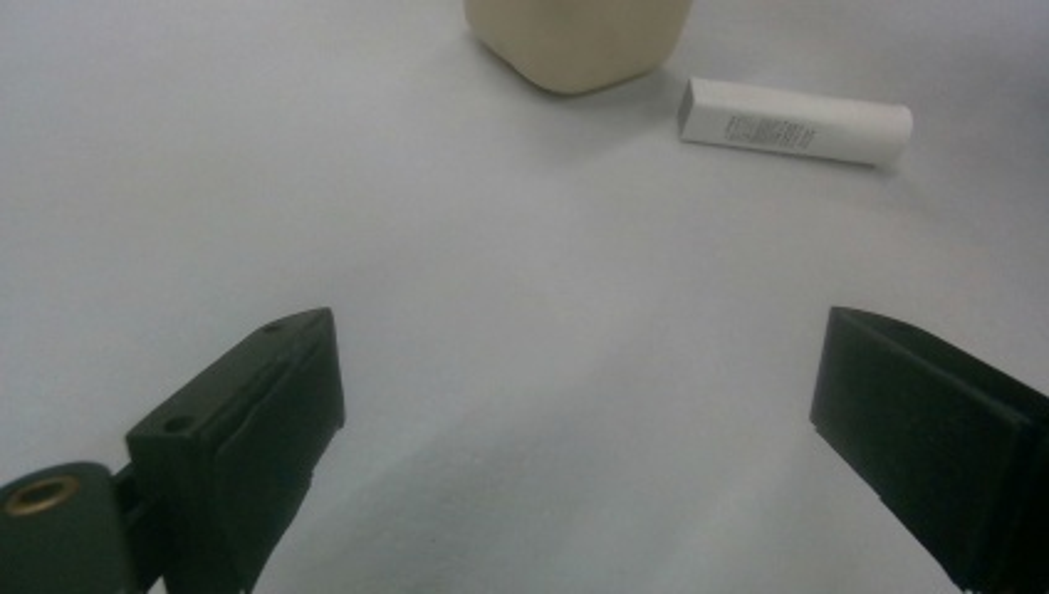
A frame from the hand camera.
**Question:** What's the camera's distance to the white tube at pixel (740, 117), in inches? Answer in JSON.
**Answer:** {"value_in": 8.4}

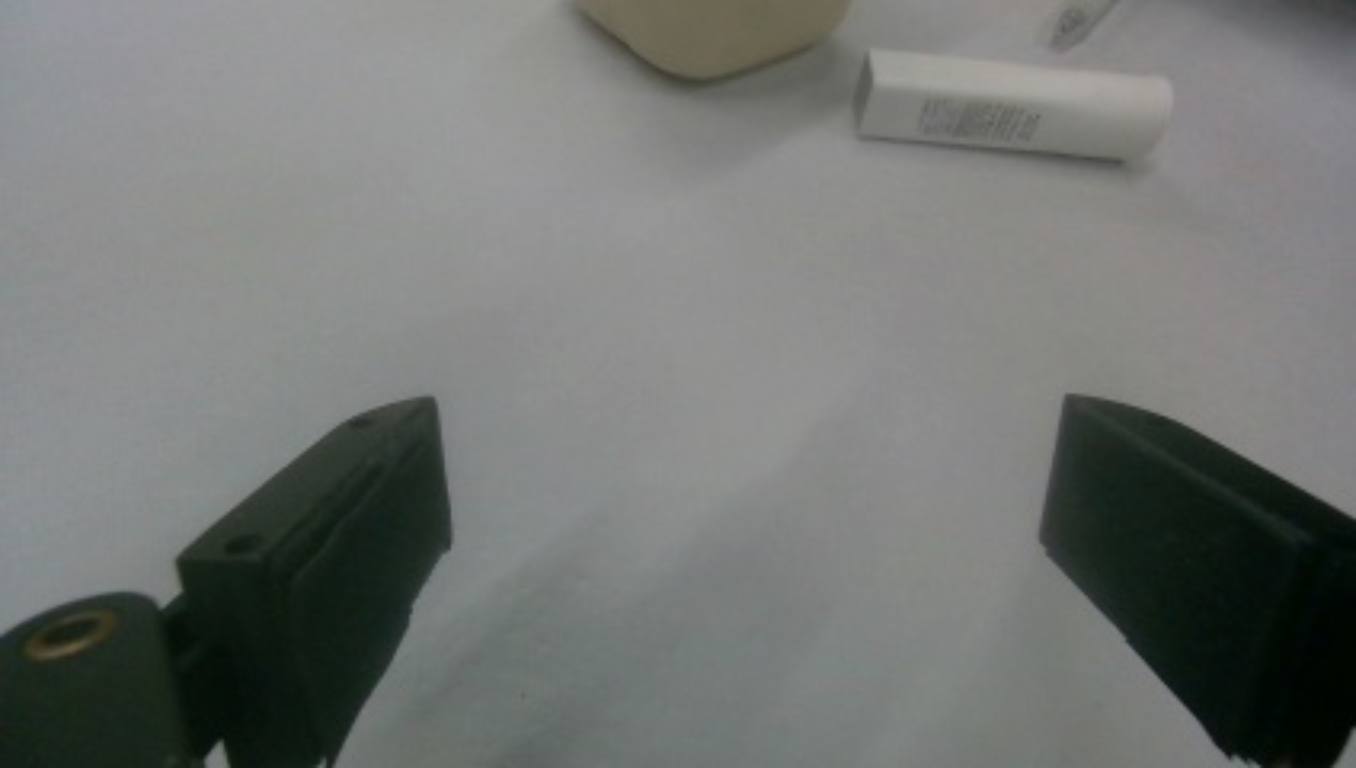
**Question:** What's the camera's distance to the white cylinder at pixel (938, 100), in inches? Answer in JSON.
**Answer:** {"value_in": 8.0}

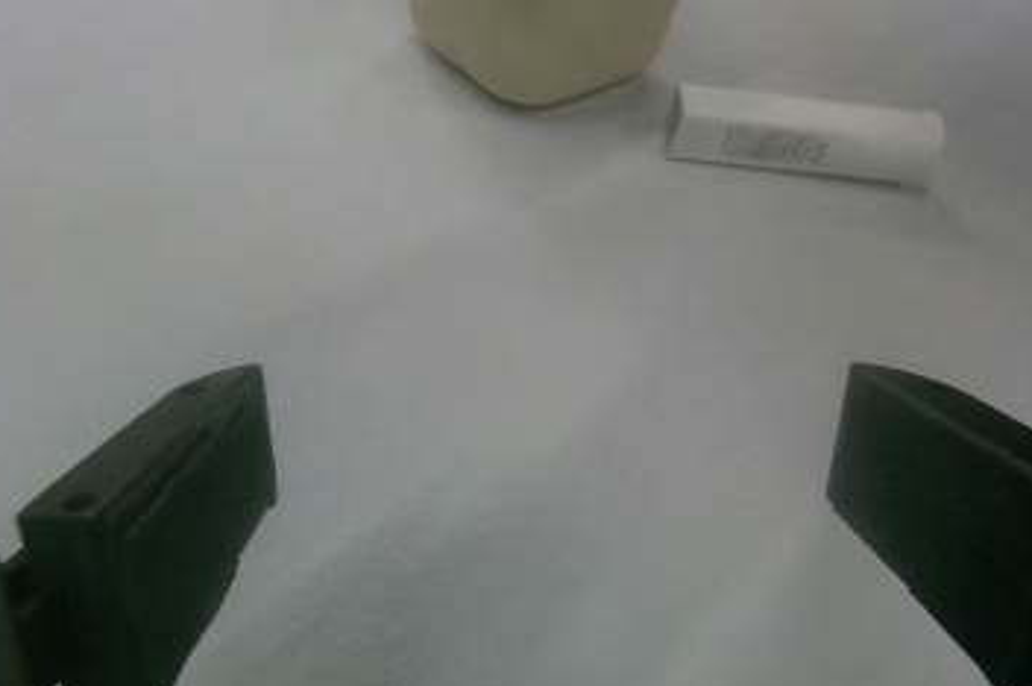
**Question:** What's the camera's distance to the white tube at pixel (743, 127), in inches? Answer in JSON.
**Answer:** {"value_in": 8.3}

